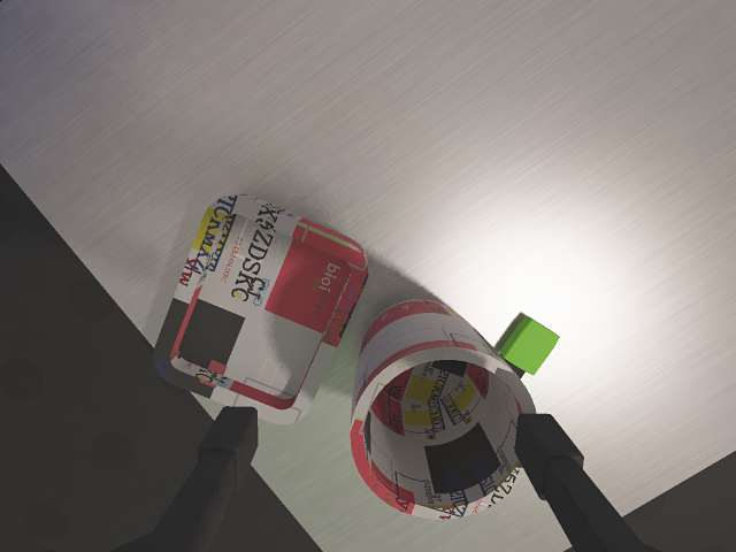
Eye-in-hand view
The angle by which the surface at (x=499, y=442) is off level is 89 deg.
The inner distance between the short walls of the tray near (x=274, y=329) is 7.5 cm.
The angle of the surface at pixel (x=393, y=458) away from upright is 1 deg.
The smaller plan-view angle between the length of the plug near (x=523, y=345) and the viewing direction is 37 deg.
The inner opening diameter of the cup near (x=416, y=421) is 5.4 cm.
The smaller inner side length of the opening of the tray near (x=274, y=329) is 5.9 cm.
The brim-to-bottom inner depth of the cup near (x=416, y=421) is 7.2 cm.
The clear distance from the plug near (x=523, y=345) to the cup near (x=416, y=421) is 0.8 cm.
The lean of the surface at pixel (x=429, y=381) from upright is 90 deg.
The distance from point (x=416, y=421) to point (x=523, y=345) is 6.1 cm.
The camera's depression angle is 79 deg.
